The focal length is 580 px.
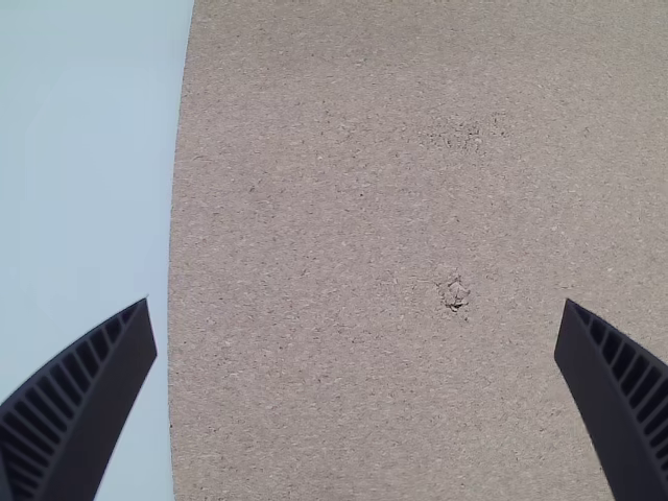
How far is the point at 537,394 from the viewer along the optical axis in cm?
23.1

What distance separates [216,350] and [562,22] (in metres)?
0.236

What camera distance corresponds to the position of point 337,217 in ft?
0.793

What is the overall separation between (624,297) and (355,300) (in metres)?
0.124

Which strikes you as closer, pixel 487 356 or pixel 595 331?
pixel 595 331

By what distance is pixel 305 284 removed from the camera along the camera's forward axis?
0.776ft

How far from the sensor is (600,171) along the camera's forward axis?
0.249 m

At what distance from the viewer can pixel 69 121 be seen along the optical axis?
25.0 centimetres

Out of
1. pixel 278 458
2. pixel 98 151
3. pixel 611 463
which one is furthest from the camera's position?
pixel 98 151

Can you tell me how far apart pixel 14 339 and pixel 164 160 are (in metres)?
0.117

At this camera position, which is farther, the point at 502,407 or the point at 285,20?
the point at 285,20

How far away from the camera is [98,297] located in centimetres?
23.5

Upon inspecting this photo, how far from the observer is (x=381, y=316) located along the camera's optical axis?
0.235 m

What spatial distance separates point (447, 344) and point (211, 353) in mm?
98

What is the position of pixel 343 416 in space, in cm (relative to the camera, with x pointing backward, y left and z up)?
(-22.7, 0.7, -6.3)

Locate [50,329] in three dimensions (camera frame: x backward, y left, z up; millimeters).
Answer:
(-232, 145, -32)

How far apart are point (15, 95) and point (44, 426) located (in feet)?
0.825

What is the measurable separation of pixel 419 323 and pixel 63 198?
0.177 meters

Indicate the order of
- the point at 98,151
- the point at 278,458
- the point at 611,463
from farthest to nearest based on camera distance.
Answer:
1. the point at 98,151
2. the point at 278,458
3. the point at 611,463

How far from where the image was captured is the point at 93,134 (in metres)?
0.249

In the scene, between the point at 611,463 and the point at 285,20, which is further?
the point at 285,20

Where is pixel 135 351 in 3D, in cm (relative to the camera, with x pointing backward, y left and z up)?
(-11.8, 5.0, -2.0)

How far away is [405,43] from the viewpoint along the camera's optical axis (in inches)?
10.14
